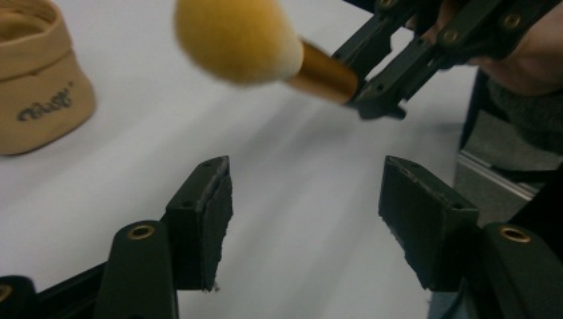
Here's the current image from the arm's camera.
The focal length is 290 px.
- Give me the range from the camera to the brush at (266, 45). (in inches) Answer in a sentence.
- The estimated depth of the brush at (266, 45) from the camera is 3.2 in.
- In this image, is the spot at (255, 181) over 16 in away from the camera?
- No
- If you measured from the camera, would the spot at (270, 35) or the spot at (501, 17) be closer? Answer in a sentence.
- In the comparison between the spot at (270, 35) and the spot at (501, 17), the closer to the camera is the spot at (270, 35).
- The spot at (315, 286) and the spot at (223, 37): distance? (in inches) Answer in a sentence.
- The segment joining the spot at (315, 286) and the spot at (223, 37) has a length of 6.4 in.
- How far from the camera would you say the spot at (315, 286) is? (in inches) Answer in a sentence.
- In this image, the depth of the spot at (315, 286) is roughly 7.3 in.
